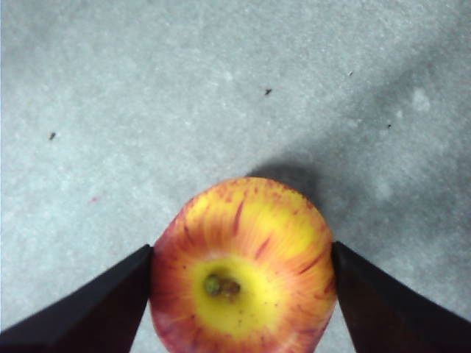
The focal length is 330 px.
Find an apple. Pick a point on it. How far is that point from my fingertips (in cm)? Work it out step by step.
Where the fingertips would meet: pixel (243, 255), depth ≈ 12.3 cm
Apple: pixel (243, 281), depth ≈ 10.1 cm
Forward = object depth - fingertip depth = 10.1 - 12.3 = -2.2 cm
Right of the fingertips ≈ 0.0 cm
Down from the fingertips ≈ 0.3 cm
Distance = √(forward² + right² + down²) = √((-2.2)² + 0.0² + 0.3²) = 2.2 cm
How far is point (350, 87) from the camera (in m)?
0.143
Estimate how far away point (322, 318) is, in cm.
10.0
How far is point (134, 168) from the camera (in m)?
0.166
